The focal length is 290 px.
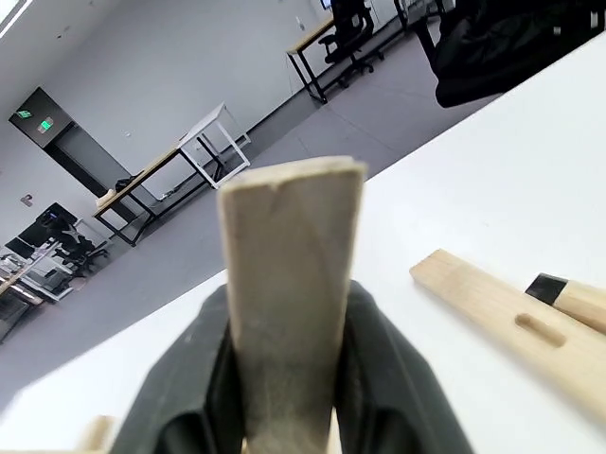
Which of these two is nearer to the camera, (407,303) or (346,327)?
(346,327)

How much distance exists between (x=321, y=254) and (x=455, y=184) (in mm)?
331

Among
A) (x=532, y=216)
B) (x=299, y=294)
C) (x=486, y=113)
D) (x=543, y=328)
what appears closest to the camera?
(x=299, y=294)

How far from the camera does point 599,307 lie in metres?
0.170

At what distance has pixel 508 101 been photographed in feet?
1.241

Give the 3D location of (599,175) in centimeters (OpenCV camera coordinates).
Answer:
(25.4, -6.0, 24.0)

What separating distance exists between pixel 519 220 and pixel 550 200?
3.0 cm

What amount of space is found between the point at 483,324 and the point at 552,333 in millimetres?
38

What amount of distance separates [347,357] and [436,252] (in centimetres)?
24.1

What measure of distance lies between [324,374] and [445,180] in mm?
344

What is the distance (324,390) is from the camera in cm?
6.6

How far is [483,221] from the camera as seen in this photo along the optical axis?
0.901 ft

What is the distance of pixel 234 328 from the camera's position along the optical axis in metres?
0.061

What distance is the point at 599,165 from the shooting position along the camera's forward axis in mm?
246

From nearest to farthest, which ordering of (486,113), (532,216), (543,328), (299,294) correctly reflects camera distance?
(299,294) → (543,328) → (532,216) → (486,113)

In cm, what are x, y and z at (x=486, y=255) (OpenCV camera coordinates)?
(16.0, 0.8, 24.9)

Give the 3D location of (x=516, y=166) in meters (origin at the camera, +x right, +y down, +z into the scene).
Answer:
(0.223, -0.083, 0.298)

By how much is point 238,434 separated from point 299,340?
0.027 meters

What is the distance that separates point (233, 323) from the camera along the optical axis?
2.39 inches

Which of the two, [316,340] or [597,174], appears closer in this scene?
[316,340]

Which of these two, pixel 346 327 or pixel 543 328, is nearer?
pixel 346 327

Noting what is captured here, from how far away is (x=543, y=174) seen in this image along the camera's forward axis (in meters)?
0.273

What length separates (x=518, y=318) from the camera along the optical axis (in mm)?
197
